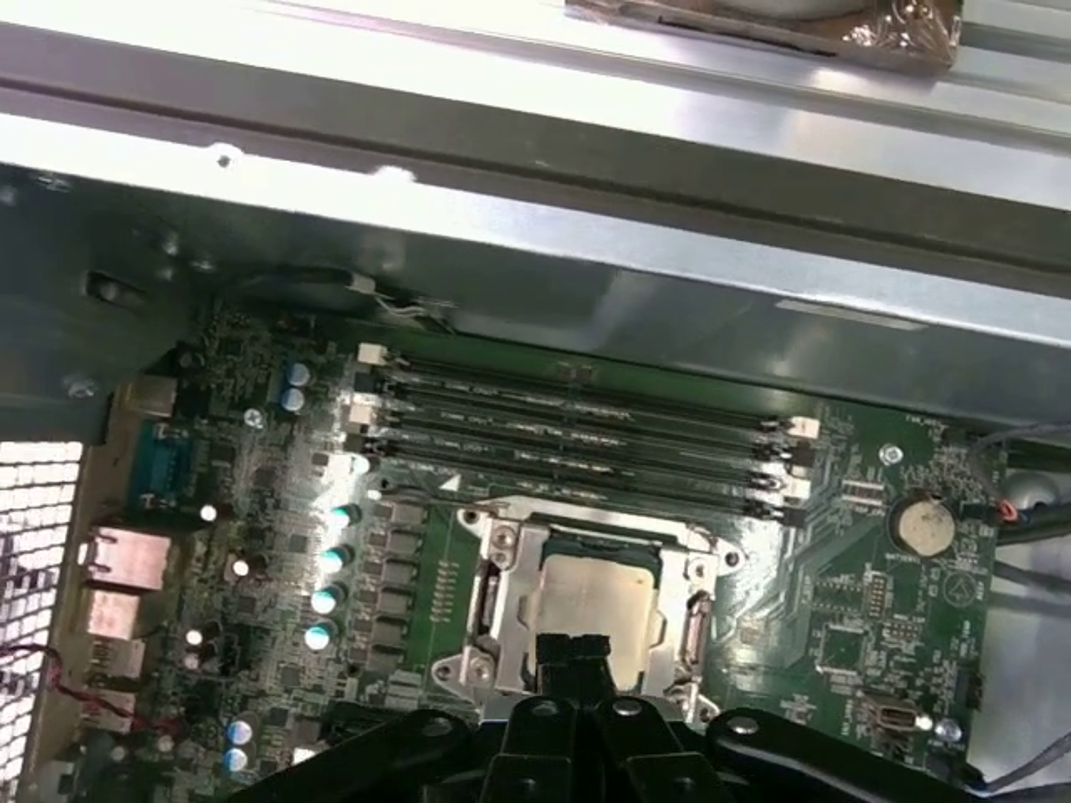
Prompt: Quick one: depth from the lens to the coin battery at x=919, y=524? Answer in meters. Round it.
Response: 0.23 m

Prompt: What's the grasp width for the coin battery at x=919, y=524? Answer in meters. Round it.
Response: 0.02 m

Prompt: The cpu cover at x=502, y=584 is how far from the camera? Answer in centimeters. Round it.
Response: 23 cm

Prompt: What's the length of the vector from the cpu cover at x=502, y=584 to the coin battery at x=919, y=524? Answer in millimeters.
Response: 148 mm

